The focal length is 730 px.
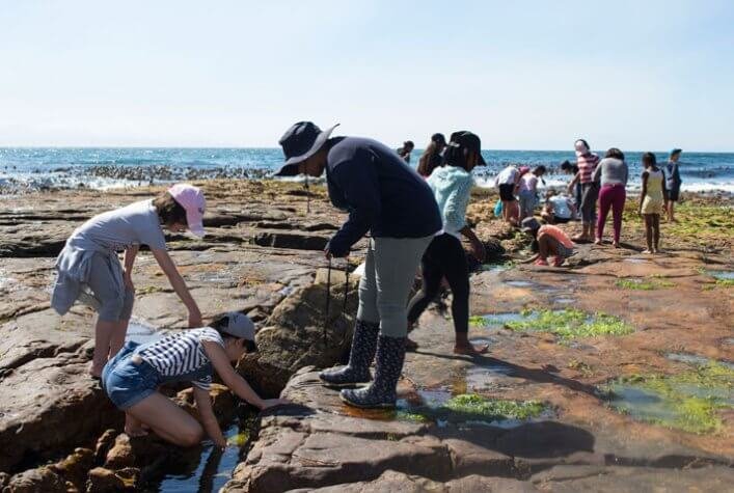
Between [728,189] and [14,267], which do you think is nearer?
[14,267]

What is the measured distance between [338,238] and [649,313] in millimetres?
4835

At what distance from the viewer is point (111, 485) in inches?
175

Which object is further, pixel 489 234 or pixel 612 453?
pixel 489 234

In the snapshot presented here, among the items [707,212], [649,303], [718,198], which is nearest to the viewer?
[649,303]

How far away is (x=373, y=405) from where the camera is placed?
4.73 metres

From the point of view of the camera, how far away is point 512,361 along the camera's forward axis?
6102 mm

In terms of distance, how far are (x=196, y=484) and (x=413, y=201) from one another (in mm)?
2231

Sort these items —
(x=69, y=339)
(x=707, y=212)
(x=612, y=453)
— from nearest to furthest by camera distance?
(x=612, y=453) < (x=69, y=339) < (x=707, y=212)

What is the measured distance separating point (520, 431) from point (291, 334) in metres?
2.20

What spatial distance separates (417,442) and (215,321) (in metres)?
1.52

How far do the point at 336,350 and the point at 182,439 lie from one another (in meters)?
1.78

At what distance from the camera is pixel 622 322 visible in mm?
7508

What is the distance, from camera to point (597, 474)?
13.1 feet

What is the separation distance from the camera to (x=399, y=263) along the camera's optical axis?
4520mm

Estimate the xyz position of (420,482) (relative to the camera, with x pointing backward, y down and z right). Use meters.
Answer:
(-3.83, 1.23, 0.28)

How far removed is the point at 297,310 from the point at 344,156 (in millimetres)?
2164

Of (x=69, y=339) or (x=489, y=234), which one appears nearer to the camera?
(x=69, y=339)

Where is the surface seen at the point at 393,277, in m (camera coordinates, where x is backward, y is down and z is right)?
(-4.53, 0.19, 0.17)

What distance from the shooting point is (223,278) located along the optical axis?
9.21m

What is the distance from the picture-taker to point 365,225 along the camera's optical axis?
169 inches

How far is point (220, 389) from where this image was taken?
5605 mm

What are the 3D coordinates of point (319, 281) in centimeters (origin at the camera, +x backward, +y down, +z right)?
(-649, 31, -42)
